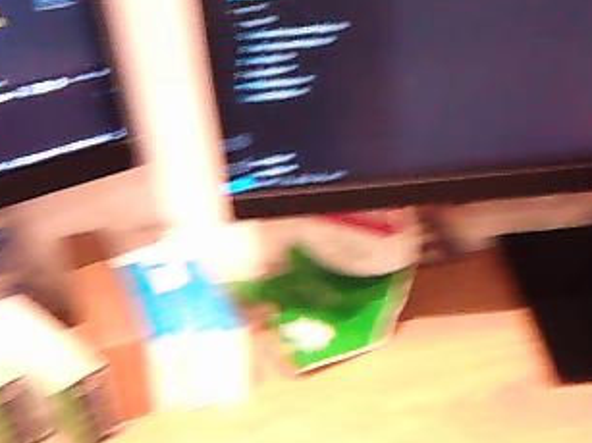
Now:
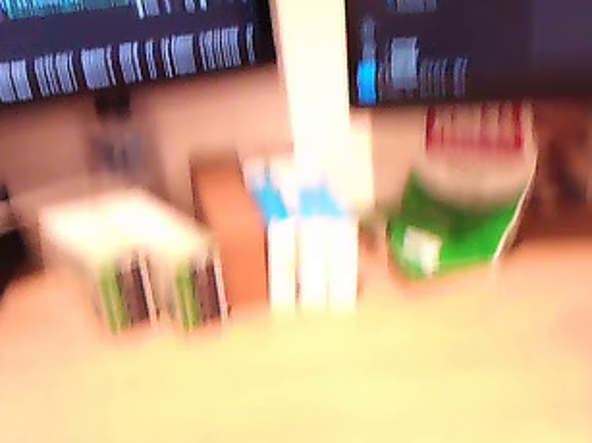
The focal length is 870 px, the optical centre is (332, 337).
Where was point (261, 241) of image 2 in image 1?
[149, 358]
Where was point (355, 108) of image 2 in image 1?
[235, 222]
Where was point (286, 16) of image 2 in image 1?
[156, 110]
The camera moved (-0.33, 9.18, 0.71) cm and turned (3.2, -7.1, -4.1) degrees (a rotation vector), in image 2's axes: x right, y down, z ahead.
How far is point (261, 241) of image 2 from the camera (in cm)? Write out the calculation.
In image 1: (149, 358)
Lens distortion: small
With the camera's turn undone = (149, 358) rotated by (-3.2, 7.1, 4.1) degrees = (256, 397)
Shift in y = 397 - 241 = 156 px
Pixels from centre = 397 - 337 = 60 px
Depth = (focal length * move down - pixels from centre * move ahead) / shift = (870 * 9.18 - 60 * 0.71) / 156 = (7986.6 - 42.6) / 156 = 7944 / 156 = 50.9 cm
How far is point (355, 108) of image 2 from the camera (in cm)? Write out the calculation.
In image 1: (235, 222)
Lens distortion: small
With the camera's turn undone = (235, 222) rotated by (-3.2, 7.1, 4.1) degrees = (350, 269)
Shift in y = 269 - 108 = 161 px
Pixels from centre = 269 - 337 = -68 px
Depth = (focal length * move down - pixels from centre * move ahead) / shift = (870 * 9.18 - (-68) * 0.71) / 161 = (7986.6 - (-48.28)) / 161 = 8034.88 / 161 = 49.9 cm
